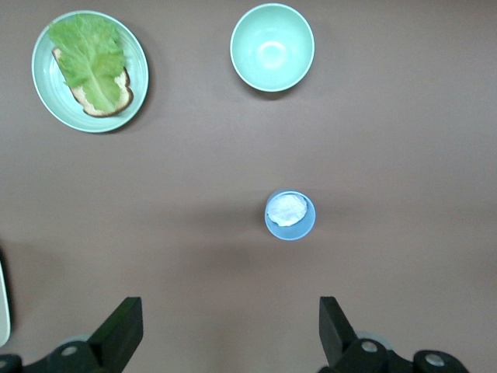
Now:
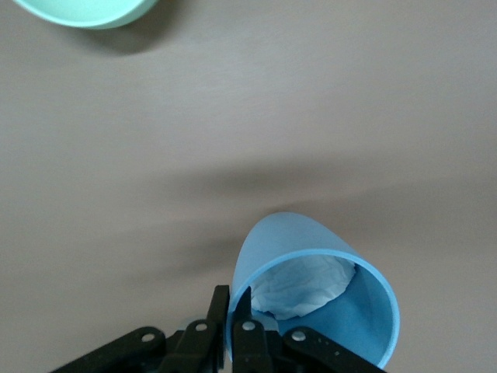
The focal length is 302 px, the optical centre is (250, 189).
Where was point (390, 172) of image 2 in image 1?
[392, 176]
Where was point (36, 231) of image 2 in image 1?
[201, 183]
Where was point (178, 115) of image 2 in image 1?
[288, 133]
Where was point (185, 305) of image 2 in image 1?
[272, 236]
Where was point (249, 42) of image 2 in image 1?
[329, 102]
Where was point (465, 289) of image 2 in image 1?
[428, 249]
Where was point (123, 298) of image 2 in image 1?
[239, 227]
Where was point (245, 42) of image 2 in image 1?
[327, 102]
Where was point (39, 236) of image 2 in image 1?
[203, 186]
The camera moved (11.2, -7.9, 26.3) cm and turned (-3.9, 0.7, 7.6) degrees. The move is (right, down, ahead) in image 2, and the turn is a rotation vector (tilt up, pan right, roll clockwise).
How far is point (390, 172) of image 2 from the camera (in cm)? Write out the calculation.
Match in image 1: (392, 176)
Lens distortion: small
Without the rotation = (392, 176) rotated by (3.9, -0.7, -7.6) degrees = (384, 137)
Shift in y = 137 - 172 = -35 px
Pixels from centre = 137 - 189 = -52 px
Depth = (focal length * move down - pixels from centre * move ahead) / shift = (302 * (-7.9) - (-52) * 26.3) / (-35) = (-2385.8 - (-1367.6)) / (-35) = -1018.2 / (-35) = 29.1 cm
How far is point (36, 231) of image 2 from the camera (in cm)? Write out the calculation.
Match in image 1: (201, 183)
Lens distortion: small
Without the rotation = (201, 183) rotated by (3.9, -0.7, -7.6) degrees = (195, 169)
Shift in x = 195 - 36 = 159 px
Pixels from centre = 195 - 250 = -55 px
Depth = (focal length * move right - pixels from centre * move ahead) / shift = (302 * 11.2 - (-55) * 26.3) / 159 = (3382.4 - (-1446.5)) / 159 = 4828.9 / 159 = 30.4 cm
